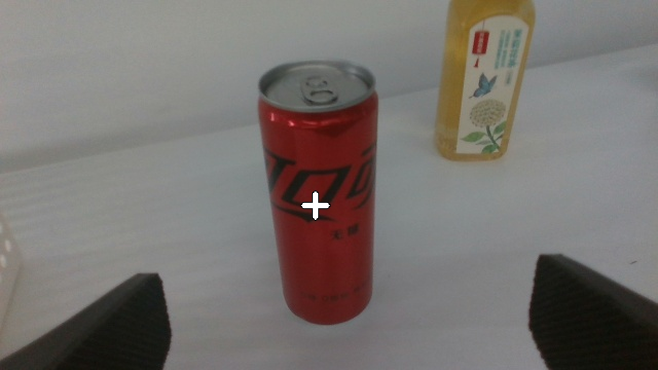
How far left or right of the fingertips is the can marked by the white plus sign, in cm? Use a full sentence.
For the fingers to line up with the can marked by the white plus sign, the hand should shift 1.0 cm left.
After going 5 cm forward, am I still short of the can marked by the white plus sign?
yep
